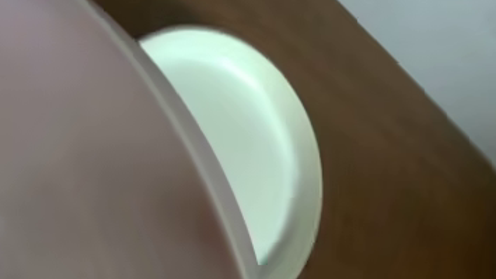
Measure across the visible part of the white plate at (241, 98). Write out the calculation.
True size ≈ 17.8 cm
Edges: (199, 29), (309, 252)
Size in the image = √((309 - 199)² + (252 - 29)²) = 249 px
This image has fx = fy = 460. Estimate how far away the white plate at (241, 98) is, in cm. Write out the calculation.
Depth = focal length × true size / size in the image = 460 × 17.8 / 249 = 32.9 cm
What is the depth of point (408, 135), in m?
0.554
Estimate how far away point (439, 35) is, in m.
0.518
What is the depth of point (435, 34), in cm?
51.7
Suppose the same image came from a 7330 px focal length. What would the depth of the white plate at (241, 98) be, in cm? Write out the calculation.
Depth = focal length × true size / size in the image = 7330 × 17.8 / 249 = 524.0 cm
